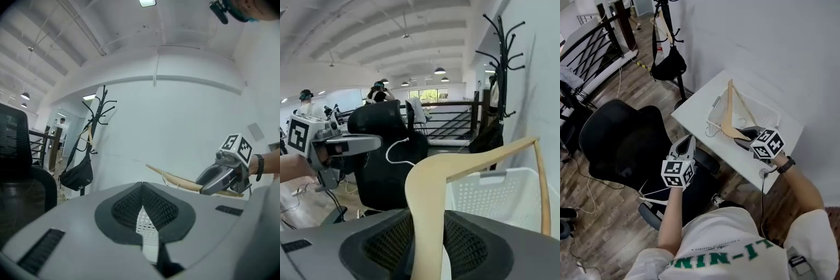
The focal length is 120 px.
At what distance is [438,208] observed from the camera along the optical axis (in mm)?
95

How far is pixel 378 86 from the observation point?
1928 mm

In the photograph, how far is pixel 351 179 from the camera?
188.4cm

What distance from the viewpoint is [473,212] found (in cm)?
29.9

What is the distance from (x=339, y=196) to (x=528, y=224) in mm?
2106

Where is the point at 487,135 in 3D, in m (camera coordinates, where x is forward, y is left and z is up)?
(0.707, -0.438, 0.040)

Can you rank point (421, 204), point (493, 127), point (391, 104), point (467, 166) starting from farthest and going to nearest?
point (493, 127), point (391, 104), point (467, 166), point (421, 204)

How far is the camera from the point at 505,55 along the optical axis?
57.4 cm

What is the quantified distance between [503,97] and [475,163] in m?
0.76

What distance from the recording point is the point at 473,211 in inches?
11.76

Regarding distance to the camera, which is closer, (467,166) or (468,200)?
(467,166)

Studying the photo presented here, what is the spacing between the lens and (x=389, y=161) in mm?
604

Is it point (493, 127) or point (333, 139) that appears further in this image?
point (493, 127)

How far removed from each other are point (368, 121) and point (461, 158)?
544 millimetres

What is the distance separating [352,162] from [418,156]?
0.34 m

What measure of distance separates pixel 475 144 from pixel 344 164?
824mm

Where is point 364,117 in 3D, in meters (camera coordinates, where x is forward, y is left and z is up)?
(0.572, 0.276, 0.119)

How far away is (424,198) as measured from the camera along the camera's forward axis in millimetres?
102

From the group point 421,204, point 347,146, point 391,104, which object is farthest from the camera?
point 391,104

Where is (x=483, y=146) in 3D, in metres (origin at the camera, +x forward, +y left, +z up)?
(0.739, -0.430, -0.039)

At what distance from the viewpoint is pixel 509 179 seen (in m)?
0.27

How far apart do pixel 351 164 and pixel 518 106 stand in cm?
118.1

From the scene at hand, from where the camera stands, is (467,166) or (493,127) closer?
(467,166)
